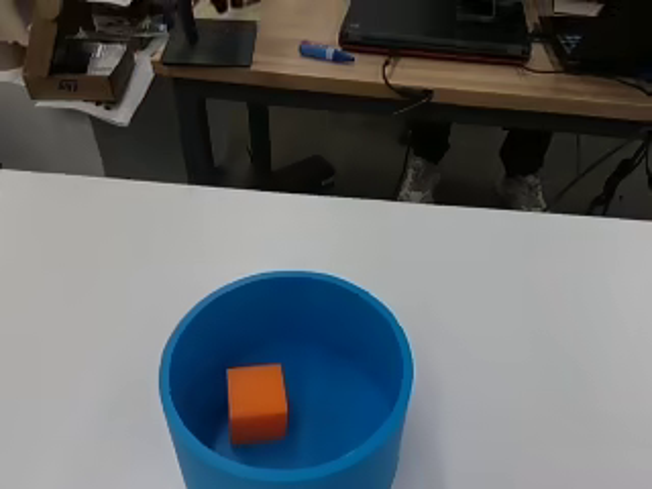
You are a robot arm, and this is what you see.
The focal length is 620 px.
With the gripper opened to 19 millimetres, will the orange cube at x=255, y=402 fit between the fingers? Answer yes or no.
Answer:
No.
